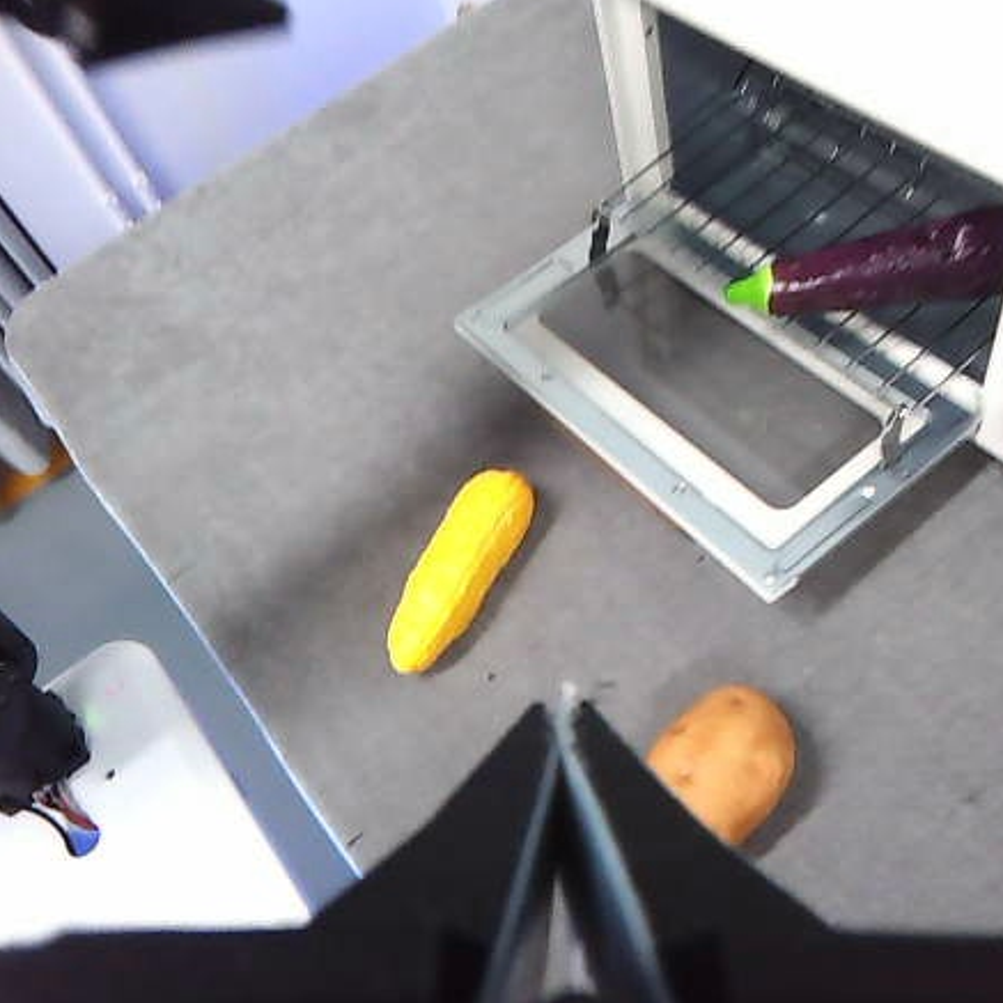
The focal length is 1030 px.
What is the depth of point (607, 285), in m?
0.727
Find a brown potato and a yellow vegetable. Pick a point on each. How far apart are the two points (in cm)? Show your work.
Brown potato: at (726, 758), depth: about 48.4 cm
Yellow vegetable: at (487, 519), depth: about 59.6 cm
Offset in the image plane: about 16.5 cm
Depth offset = 59.6 - 48.4 = 11.2 cm
Distance = sqrt(offset in the image plane^2 + depth offset^2) = sqrt(16.5^2 + 11.2^2) = 19.9 cm
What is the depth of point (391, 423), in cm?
69.7
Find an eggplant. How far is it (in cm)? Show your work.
Position in the image: (955, 255)
Edges: (869, 237), (886, 304)
Apparent size = sqrt((886 - 869)^2 + (304 - 237)^2) = 69 px
True size: about 3.6 cm
Distance from the camera = focal length * true size / apparent size = 1030 * 3.6 / 69 = 53.7 cm
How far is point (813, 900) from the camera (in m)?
0.496
